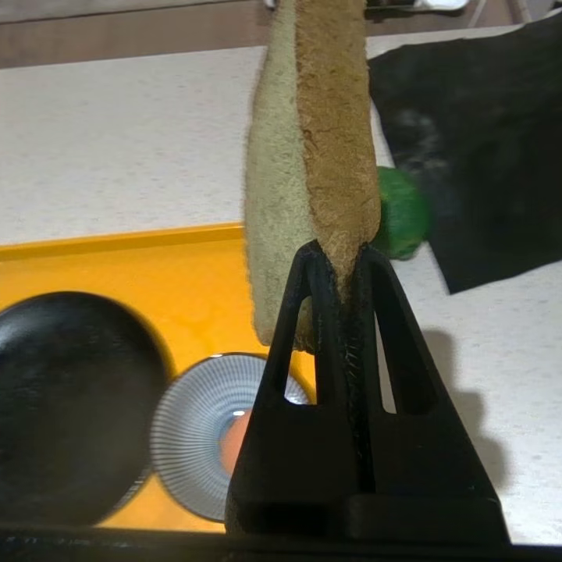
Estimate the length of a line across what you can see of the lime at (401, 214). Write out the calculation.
Real size: about 7.7 cm
Edge pixels: (399, 259), (404, 172)
Size in pixels = sqrt((404 - 399)^2 + (259 - 172)^2) = 87 px
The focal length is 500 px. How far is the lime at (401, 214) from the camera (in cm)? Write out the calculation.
Distance = focal length * real size / size in pixels = 500 * 7.7 / 87 = 44.3 cm
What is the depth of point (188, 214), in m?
0.500
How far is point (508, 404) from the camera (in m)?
0.419
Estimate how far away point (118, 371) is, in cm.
42.6
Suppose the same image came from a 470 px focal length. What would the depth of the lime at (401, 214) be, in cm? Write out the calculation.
Distance = focal length * real size / size in pixels = 470 * 7.7 / 87 = 41.6 cm
